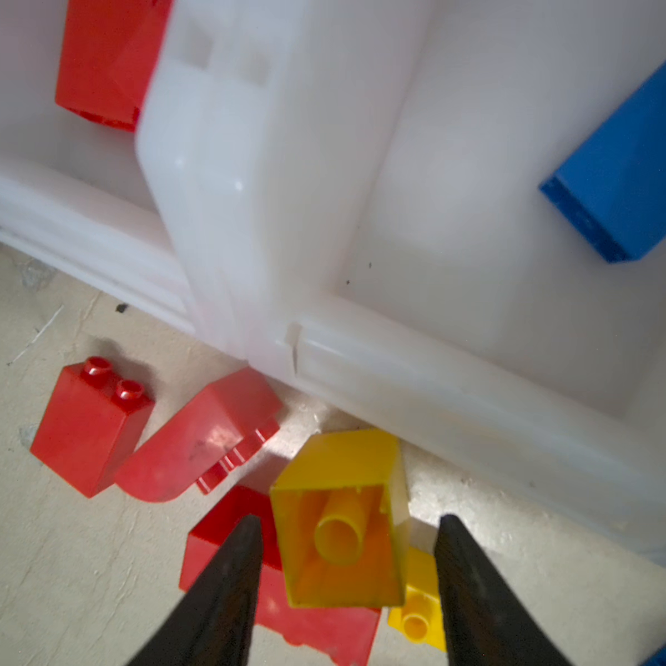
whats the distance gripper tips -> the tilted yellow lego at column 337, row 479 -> roughly 1.5cm
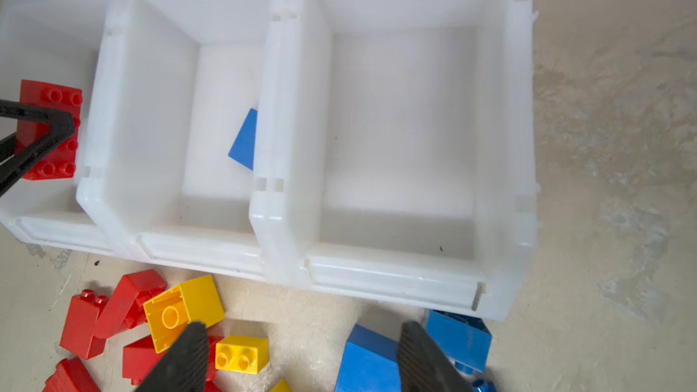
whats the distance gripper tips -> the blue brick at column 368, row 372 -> roughly 13.0cm
